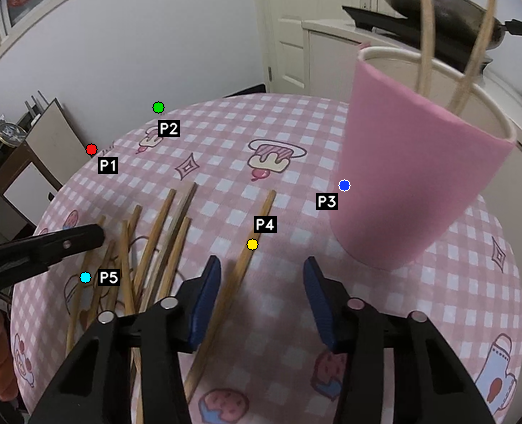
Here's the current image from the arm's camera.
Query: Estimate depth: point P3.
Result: That's 0.111 meters.
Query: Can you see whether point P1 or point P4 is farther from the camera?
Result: It would be point P1.
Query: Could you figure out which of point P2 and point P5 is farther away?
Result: Probably point P2.
